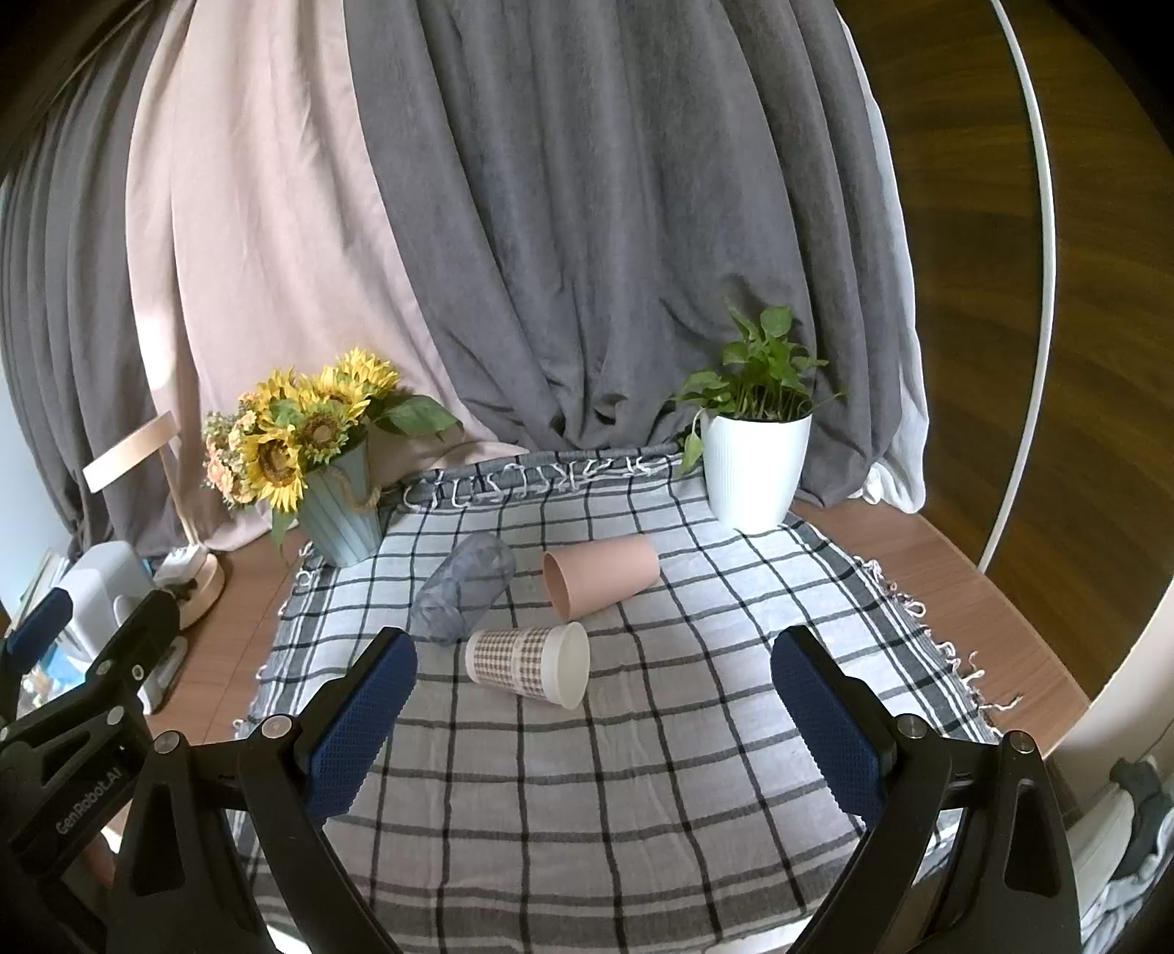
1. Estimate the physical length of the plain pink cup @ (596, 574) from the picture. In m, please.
0.124 m
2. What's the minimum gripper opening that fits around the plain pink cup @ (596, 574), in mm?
66 mm
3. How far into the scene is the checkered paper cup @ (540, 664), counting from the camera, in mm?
340 mm
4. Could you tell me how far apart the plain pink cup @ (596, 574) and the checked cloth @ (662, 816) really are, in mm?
237 mm
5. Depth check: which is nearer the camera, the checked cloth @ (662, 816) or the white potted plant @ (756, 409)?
the checked cloth
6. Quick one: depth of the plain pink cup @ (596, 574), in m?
0.440 m
